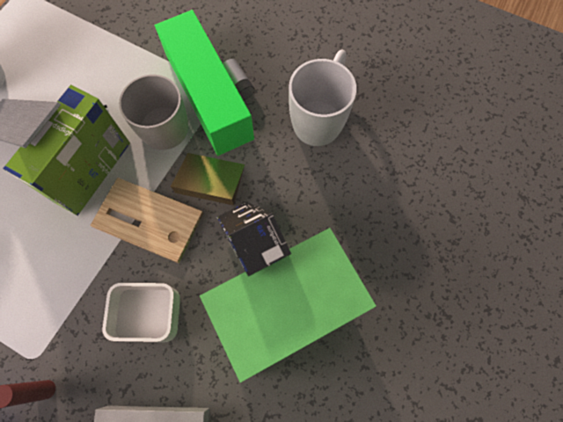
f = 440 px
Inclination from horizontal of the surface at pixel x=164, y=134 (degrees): 88
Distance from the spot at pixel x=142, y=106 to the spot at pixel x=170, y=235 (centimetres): 17.2
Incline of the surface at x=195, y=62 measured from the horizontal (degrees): 0
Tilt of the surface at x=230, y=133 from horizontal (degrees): 90
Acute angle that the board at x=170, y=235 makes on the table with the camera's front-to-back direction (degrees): 67
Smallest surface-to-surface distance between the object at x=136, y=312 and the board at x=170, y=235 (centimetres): 2.9
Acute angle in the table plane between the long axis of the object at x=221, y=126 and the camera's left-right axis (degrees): 63
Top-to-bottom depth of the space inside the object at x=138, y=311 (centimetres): 2.9
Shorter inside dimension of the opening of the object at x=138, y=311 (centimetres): 5.5
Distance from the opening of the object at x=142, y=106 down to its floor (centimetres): 6.3
